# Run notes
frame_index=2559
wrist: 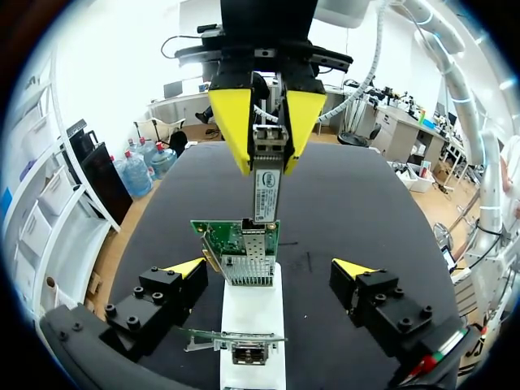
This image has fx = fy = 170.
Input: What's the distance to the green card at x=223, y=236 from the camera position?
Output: About 12.8 centimetres
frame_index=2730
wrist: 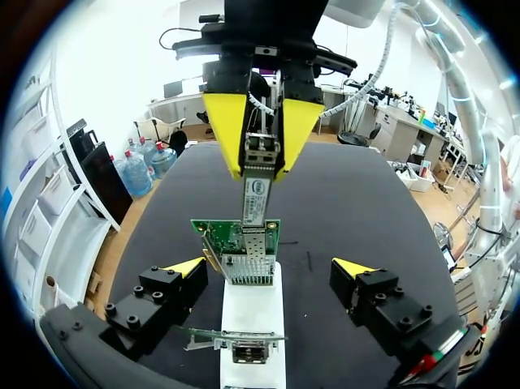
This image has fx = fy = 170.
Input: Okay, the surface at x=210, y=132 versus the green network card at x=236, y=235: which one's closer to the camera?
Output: The green network card at x=236, y=235
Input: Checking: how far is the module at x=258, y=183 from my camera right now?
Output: About 9.7 centimetres
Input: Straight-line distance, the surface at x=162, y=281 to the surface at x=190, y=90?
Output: About 283.9 centimetres
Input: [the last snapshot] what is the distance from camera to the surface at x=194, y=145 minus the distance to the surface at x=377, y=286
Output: About 46.8 centimetres
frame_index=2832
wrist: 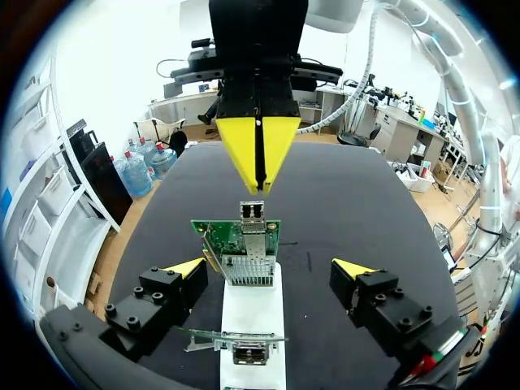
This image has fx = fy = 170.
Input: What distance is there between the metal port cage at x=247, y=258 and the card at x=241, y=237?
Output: About 2.9 centimetres
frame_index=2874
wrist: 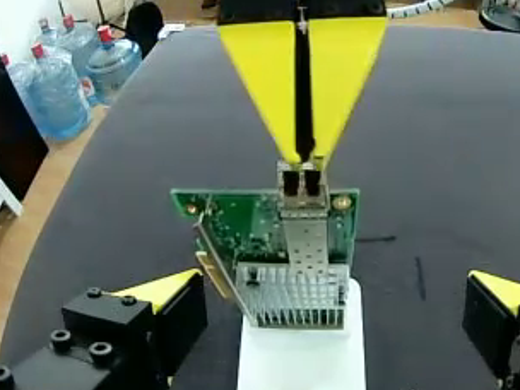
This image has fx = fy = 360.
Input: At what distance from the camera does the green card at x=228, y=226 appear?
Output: About 13.2 centimetres
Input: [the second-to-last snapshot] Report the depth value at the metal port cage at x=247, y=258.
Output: About 14.0 centimetres
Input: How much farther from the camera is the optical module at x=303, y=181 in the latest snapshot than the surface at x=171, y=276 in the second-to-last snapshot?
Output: 4.6 centimetres
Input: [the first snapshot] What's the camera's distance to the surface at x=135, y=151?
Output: About 135.3 centimetres
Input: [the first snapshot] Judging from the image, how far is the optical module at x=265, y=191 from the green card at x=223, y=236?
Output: About 5.3 centimetres
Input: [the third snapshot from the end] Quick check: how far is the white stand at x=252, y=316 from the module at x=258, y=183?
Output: About 18.3 centimetres
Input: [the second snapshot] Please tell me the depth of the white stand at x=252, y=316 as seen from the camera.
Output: About 18.0 centimetres
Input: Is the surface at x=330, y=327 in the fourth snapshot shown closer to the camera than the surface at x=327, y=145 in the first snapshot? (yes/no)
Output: Yes
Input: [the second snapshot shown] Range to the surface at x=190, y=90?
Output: About 204.6 centimetres
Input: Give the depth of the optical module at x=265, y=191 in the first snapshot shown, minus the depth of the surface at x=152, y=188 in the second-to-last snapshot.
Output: -140.9 centimetres
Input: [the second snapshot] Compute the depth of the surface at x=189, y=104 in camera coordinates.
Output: About 248.2 centimetres
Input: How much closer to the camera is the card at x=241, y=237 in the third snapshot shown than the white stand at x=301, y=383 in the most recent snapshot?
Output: 8.1 centimetres
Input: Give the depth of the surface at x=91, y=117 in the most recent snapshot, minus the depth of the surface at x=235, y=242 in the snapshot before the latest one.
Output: 159.6 centimetres
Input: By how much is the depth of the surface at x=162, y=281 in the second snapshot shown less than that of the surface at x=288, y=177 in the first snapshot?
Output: 33.8 centimetres
